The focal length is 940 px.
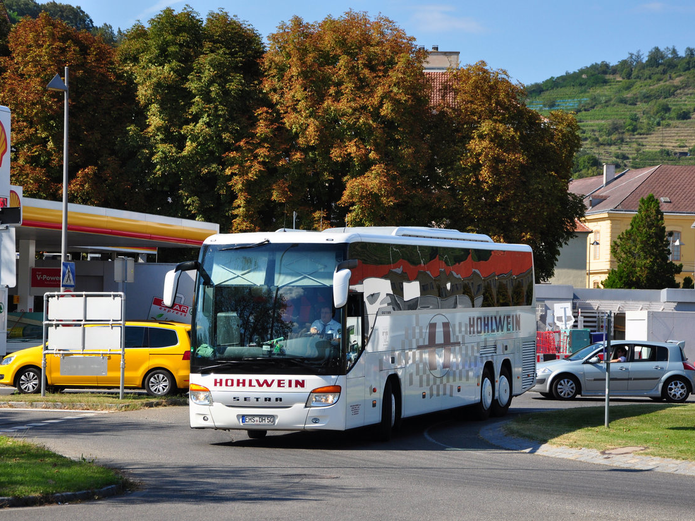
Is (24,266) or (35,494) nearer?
(35,494)

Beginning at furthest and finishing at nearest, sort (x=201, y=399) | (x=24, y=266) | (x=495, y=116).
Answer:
(x=495, y=116) → (x=24, y=266) → (x=201, y=399)

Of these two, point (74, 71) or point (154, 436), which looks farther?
point (74, 71)

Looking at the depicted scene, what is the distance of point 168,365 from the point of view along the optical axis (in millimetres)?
21150

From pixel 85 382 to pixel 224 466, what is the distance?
10.1m

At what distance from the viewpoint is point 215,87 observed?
1501 inches

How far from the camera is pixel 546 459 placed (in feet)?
44.5

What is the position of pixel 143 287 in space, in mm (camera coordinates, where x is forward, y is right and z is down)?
(39704, -8609, 1133)

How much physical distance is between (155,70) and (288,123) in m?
6.06

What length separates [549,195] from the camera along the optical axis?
3992 centimetres

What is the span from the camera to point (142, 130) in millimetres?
40142

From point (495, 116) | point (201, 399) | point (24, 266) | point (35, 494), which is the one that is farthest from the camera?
point (495, 116)

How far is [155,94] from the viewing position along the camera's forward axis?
3880cm

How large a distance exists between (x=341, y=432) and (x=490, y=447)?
3.09 m

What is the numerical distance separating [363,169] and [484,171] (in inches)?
198

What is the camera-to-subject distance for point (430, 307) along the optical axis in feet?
55.0

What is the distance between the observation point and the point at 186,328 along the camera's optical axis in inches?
837

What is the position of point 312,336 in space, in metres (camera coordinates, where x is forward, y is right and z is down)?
(13.59, -0.51, 1.10)

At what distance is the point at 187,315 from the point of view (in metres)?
38.6

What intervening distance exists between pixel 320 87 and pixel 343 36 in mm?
2589

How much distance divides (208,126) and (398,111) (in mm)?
7759

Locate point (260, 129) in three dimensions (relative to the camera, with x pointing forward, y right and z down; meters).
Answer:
(37.99, -3.52, -5.27)

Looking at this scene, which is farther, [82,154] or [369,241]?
[82,154]
